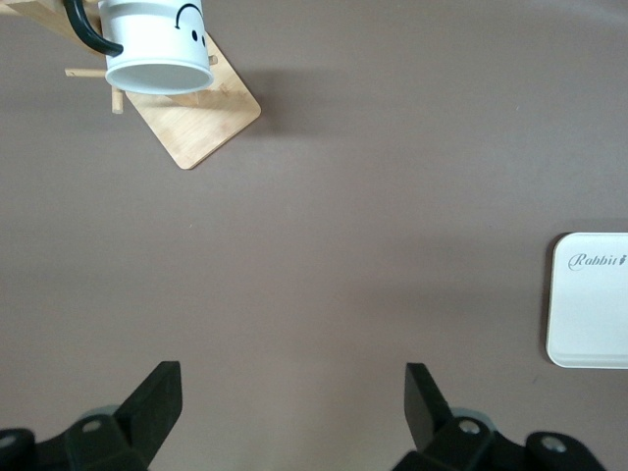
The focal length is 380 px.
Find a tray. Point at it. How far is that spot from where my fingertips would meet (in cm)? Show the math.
Where the fingertips would meet: pixel (293, 383), depth ≈ 16.4 cm
Tray: pixel (590, 299), depth ≈ 60.7 cm
Forward = object depth - fingertip depth = 60.7 - 16.4 = 44.3 cm
Right of the fingertips ≈ 45.0 cm
Down from the fingertips ≈ 3.5 cm
Distance = √(forward² + right² + down²) = √(44.3² + 45.0² + 3.5²) = 63.2 cm
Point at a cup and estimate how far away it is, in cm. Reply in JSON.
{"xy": [156, 43], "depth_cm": 31.4}
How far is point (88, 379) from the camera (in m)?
0.67
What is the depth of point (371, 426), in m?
0.65
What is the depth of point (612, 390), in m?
0.62
